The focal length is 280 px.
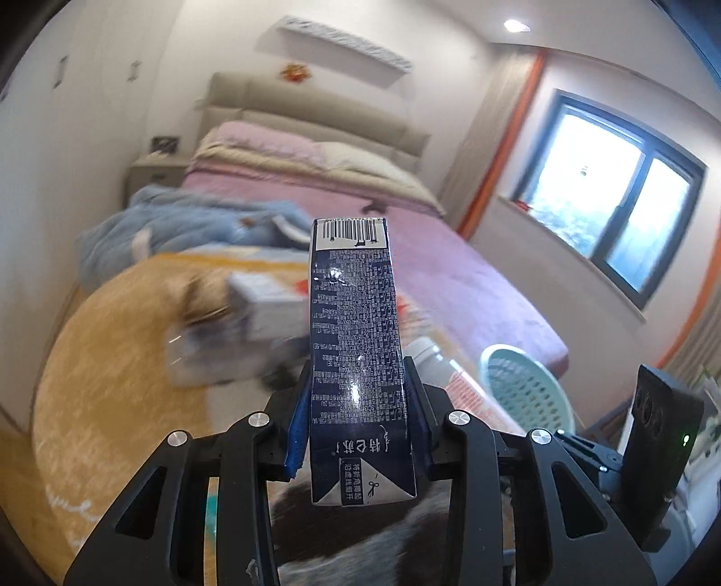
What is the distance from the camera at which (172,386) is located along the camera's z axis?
0.702 feet

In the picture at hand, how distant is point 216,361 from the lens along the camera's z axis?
0.748 feet

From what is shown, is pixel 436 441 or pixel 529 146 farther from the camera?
pixel 529 146

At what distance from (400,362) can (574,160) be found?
2.531m

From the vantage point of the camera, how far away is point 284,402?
8.5 centimetres

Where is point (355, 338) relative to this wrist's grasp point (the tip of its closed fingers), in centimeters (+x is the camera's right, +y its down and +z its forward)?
(-0.2, -2.0, -2.9)

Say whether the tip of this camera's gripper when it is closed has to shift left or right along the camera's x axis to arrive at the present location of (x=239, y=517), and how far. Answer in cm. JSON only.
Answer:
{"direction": "left", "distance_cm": 2.6}

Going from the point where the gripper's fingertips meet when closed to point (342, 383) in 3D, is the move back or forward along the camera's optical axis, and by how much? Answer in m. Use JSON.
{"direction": "back", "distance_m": 0.035}

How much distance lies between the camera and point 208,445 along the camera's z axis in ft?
0.219

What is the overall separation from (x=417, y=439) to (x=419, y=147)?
2.601 meters

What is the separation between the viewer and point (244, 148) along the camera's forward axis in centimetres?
126.6

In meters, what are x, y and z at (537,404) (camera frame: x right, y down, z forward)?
(0.401, 0.241, 0.509)

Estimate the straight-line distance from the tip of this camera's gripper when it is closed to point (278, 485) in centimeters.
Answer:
15.5

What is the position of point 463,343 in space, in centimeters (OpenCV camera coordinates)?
(30.2, 13.2, 78.6)

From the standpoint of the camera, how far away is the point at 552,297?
5.629 ft

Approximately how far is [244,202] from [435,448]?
0.755m

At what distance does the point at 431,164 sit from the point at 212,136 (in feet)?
6.691

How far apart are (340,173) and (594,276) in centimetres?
183.6

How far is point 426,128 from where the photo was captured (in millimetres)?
2227

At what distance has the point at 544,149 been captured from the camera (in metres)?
1.772

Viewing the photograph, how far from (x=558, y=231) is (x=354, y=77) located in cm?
205.5

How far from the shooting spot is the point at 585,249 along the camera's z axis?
1554 mm

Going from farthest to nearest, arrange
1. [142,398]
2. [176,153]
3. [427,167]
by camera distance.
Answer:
[427,167] → [176,153] → [142,398]

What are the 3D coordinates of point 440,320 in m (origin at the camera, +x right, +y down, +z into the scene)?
(0.243, 0.067, 0.840)

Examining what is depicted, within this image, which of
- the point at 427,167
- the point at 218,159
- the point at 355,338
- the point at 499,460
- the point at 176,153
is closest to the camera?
the point at 499,460

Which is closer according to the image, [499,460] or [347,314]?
[499,460]

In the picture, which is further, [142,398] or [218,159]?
[218,159]
